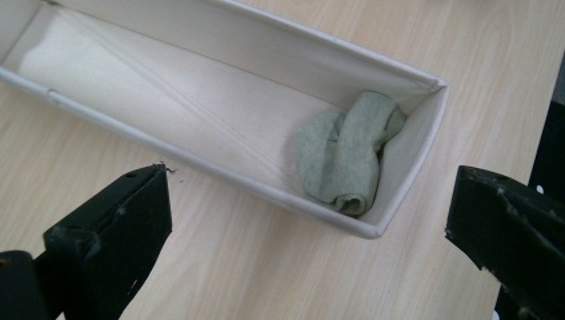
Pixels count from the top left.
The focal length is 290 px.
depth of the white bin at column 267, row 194 That's 16.0 cm.
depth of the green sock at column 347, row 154 That's 20.6 cm.
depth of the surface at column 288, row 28 That's 18.3 cm.
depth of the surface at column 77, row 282 That's 5.7 cm.
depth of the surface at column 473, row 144 That's 26.0 cm.
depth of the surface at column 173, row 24 That's 26.1 cm.
